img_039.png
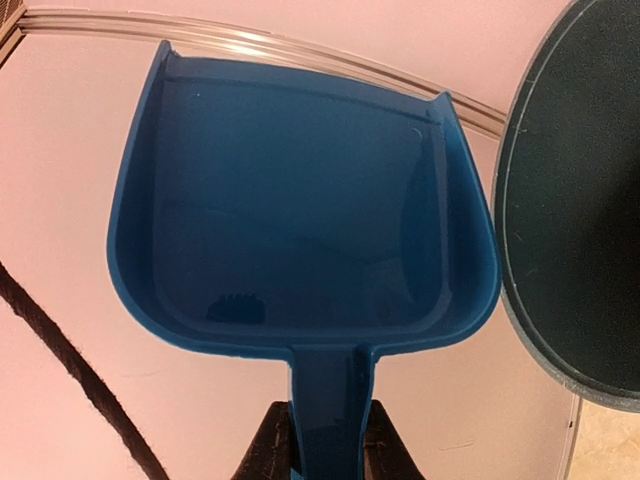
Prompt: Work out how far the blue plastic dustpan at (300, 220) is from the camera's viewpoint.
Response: It's 11.5 cm away.

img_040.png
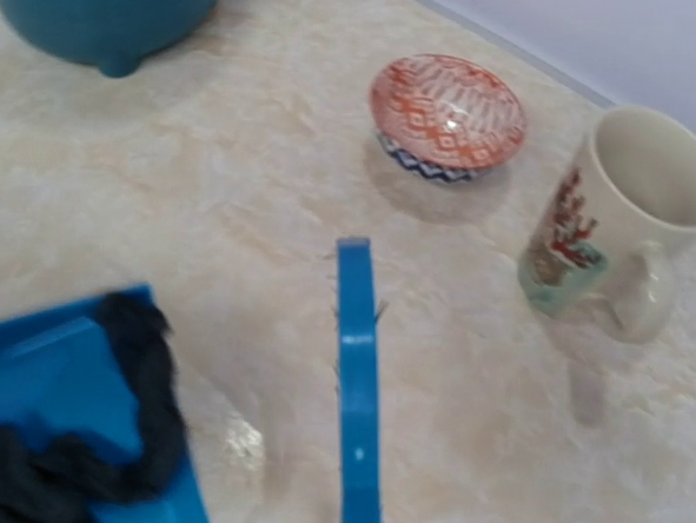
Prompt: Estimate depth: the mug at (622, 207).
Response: Maybe 30.2 cm.

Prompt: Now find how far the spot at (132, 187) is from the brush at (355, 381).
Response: Just about 35.7 cm.

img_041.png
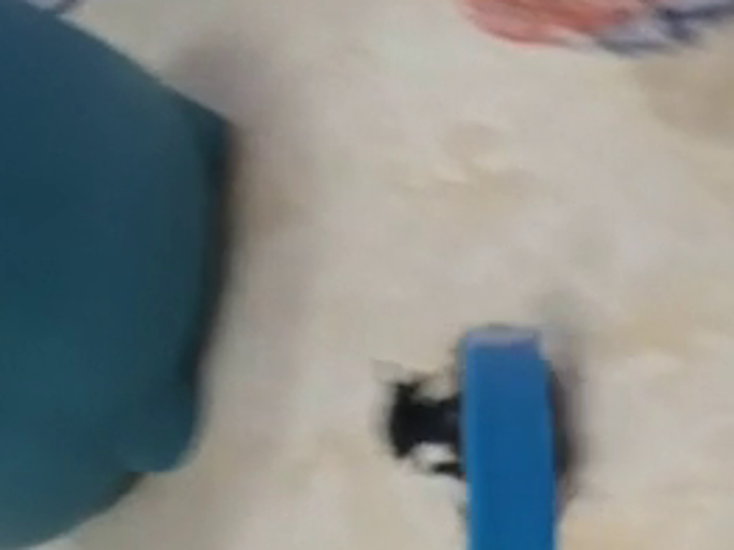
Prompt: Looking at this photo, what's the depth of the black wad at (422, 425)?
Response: It's roughly 36.7 cm from the lens.

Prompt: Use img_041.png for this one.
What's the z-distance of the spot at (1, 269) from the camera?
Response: It's about 44.5 cm away.

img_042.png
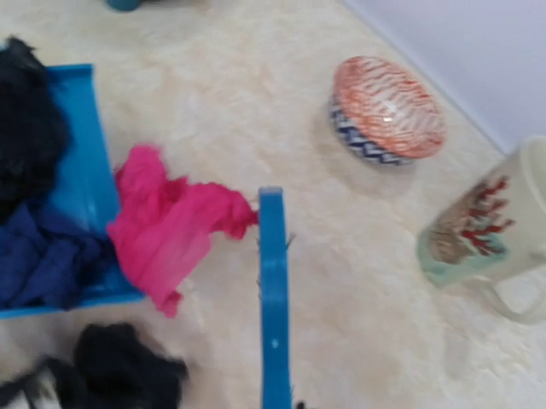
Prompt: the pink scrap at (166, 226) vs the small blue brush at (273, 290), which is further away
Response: the pink scrap

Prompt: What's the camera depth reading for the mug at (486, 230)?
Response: Roughly 30.1 cm.

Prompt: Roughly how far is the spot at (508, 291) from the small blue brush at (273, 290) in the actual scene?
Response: Looks like 38.1 cm.

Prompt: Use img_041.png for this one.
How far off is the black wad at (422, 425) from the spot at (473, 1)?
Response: Just about 10.9 cm.

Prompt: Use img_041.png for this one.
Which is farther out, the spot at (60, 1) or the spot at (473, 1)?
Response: The spot at (60, 1) is deeper.

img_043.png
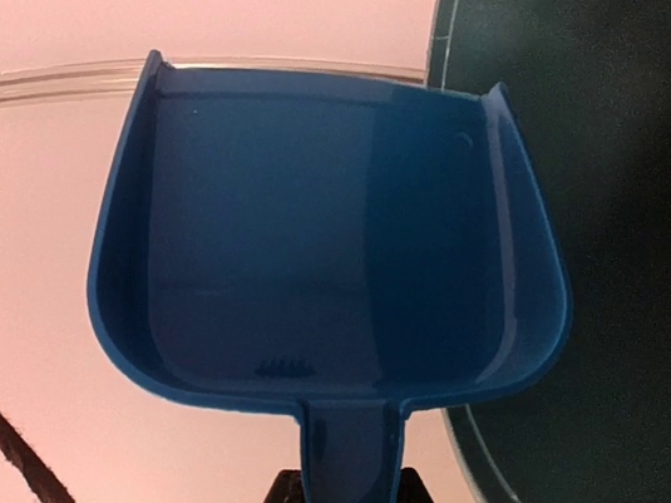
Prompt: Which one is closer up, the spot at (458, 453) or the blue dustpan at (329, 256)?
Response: The blue dustpan at (329, 256) is nearer.

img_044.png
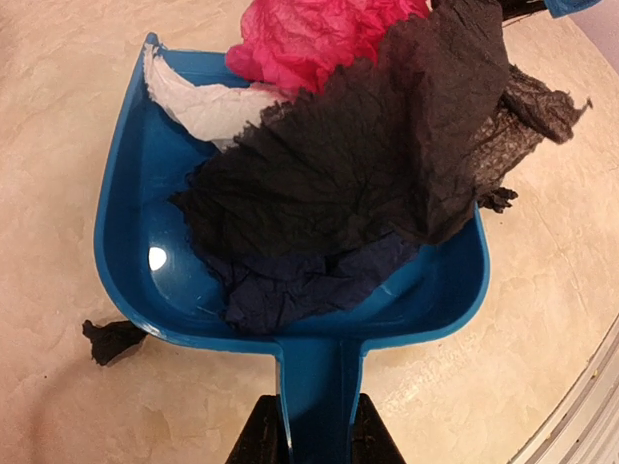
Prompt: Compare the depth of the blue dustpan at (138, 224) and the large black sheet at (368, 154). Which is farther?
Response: The blue dustpan.

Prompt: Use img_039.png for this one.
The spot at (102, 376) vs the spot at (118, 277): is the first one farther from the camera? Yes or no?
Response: Yes.

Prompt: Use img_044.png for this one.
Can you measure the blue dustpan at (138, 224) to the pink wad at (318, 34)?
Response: Best guess: 7.7 cm.

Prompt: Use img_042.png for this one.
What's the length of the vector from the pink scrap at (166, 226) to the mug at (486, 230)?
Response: Somewhere around 23.7 cm.

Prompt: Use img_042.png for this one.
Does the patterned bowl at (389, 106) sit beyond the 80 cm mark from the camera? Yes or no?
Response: No.

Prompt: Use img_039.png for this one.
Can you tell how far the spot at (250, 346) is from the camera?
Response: 7.5 cm or so.

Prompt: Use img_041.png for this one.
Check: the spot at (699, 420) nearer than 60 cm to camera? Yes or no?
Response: Yes.

